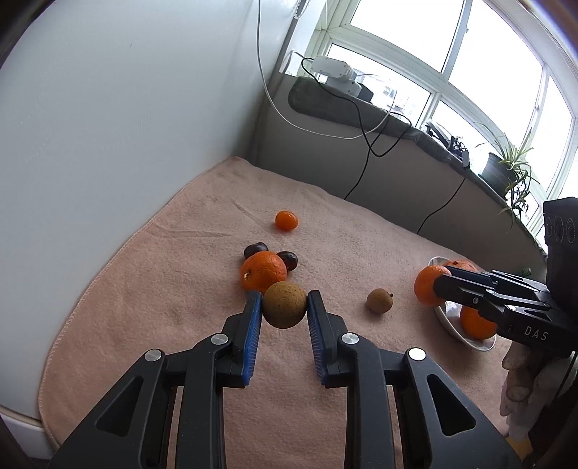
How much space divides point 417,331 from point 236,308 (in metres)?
0.209

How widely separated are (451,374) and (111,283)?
0.367m

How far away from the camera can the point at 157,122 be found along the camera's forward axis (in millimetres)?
152

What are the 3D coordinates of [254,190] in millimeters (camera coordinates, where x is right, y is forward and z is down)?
(-45, 329, -75)

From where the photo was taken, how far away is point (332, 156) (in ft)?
1.602

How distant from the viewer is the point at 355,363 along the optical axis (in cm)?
6.7

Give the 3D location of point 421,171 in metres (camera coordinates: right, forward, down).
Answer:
(0.338, 0.458, -0.170)

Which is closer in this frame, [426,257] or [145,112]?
[145,112]

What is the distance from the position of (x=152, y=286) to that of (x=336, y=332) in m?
0.155

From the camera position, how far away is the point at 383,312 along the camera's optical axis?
0.218 m

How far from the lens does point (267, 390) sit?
0.132m

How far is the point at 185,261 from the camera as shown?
196 mm

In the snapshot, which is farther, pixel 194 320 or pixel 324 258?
pixel 324 258

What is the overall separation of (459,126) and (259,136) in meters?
1.306

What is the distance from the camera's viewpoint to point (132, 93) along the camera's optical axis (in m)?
0.104

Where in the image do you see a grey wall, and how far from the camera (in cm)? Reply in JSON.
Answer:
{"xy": [108, 144], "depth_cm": 10.8}

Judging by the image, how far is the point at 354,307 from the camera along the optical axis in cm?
22.2

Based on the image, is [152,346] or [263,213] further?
[263,213]
